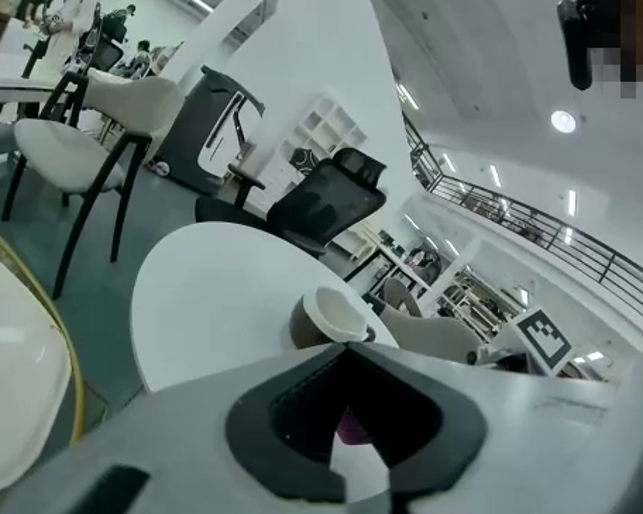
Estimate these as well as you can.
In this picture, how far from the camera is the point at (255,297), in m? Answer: 0.29 m
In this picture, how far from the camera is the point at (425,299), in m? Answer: 4.48 m
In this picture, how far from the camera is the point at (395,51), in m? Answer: 4.13 m
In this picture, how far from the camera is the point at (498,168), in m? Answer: 4.50 m
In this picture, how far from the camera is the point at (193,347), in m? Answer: 0.17 m
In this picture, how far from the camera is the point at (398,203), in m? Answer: 4.11 m
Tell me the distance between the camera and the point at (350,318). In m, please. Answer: 0.26 m
